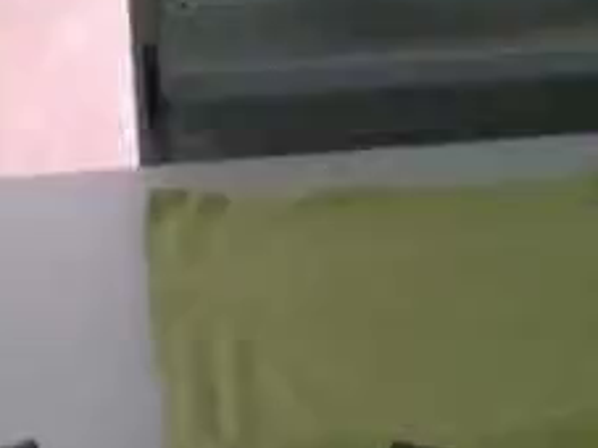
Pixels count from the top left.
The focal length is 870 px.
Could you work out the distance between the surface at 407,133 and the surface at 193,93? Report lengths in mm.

538 millimetres

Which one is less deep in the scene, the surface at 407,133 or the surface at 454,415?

The surface at 454,415

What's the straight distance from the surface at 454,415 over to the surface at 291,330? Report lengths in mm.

80 millimetres

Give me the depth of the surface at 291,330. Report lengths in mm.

360 millimetres

